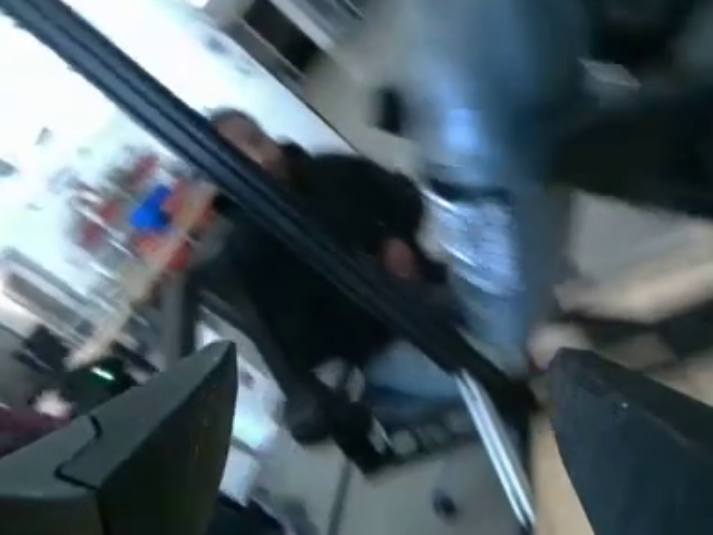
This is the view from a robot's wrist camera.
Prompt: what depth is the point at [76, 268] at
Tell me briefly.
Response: Its depth is about 426.6 centimeters.

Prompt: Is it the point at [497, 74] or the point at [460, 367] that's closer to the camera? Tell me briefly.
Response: The nearer one is the point at [497, 74].

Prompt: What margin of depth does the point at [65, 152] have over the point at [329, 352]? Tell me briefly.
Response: Around 278.9 centimeters deeper.

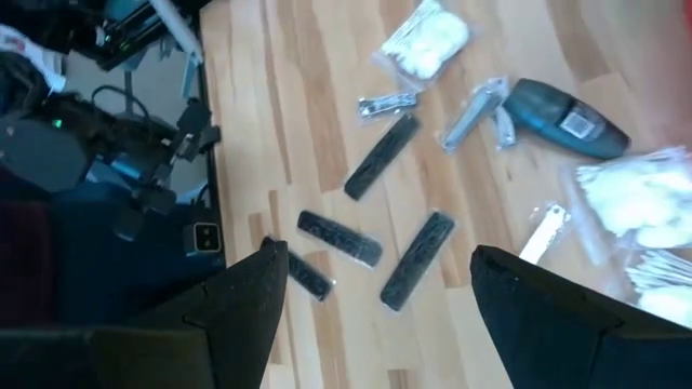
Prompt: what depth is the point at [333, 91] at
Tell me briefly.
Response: Its depth is about 48.2 centimeters.

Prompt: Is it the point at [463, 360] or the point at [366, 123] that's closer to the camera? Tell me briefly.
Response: The nearer one is the point at [463, 360].

